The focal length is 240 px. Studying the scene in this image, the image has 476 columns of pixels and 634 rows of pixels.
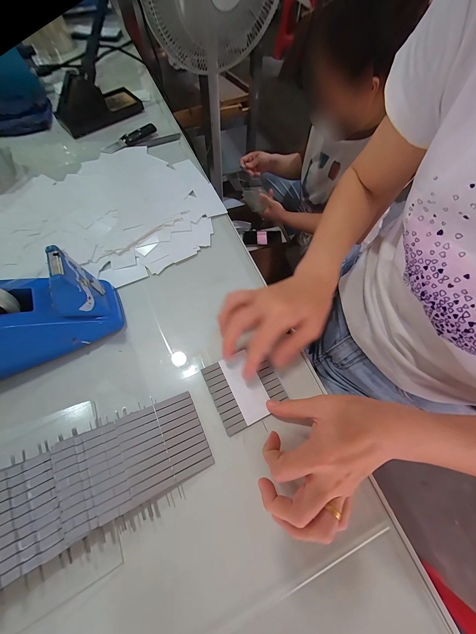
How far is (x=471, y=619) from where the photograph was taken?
0.595 m

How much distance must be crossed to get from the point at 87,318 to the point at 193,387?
0.142 m

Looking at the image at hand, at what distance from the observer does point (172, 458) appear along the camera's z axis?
23.5cm

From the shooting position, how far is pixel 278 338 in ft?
0.821

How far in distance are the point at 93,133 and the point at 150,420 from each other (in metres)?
0.544

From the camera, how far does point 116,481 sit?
0.715 ft

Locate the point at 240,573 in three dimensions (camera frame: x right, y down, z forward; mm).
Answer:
(2, 224, 206)

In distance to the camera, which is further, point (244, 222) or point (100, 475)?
point (244, 222)

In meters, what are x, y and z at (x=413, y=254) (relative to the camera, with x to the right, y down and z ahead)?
(0.177, -0.063, 0.238)

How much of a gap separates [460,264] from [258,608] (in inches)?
13.47

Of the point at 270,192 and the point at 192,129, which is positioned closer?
the point at 270,192

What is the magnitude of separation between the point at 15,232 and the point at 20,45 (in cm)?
41.4

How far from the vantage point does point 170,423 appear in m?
0.250

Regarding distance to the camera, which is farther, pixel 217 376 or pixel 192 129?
pixel 192 129

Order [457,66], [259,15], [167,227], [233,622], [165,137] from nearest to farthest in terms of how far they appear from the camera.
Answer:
1. [457,66]
2. [233,622]
3. [167,227]
4. [165,137]
5. [259,15]

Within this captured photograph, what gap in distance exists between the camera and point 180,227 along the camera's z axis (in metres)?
0.365

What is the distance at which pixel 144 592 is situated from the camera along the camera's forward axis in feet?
0.667

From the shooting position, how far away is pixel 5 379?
27.1 centimetres

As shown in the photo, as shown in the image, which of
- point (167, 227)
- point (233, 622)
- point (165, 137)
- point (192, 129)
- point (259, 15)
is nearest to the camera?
point (233, 622)

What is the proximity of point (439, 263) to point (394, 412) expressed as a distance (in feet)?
0.470

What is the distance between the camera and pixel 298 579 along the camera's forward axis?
20.6 cm

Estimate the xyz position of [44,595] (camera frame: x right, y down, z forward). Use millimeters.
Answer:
(-164, 236, 200)

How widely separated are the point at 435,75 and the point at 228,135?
1.243 metres
